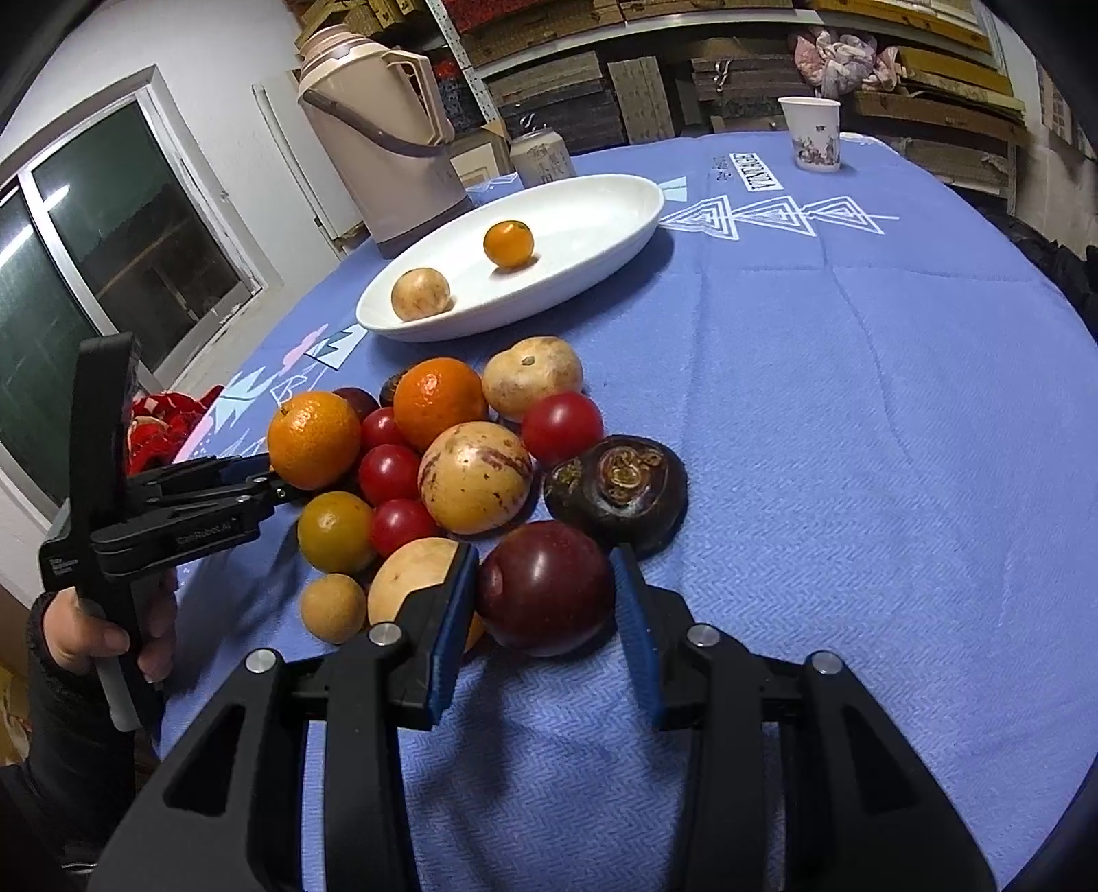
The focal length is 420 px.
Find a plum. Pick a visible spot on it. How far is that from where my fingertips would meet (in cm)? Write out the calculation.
Where the fingertips would meet: pixel (545, 567), depth ≈ 12.9 cm
Plum: pixel (545, 587), depth ≈ 10.1 cm
Forward = object depth - fingertip depth = 10.1 - 12.9 = -2.8 cm
Right of the fingertips ≈ 0.0 cm
Down from the fingertips ≈ -0.3 cm
Total distance = √(forward² + right² + down²) = √((-2.8)² + 0.0² + (-0.3)²) = 2.8 cm
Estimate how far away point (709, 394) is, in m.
0.169
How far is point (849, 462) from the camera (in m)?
0.123
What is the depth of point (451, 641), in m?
0.081
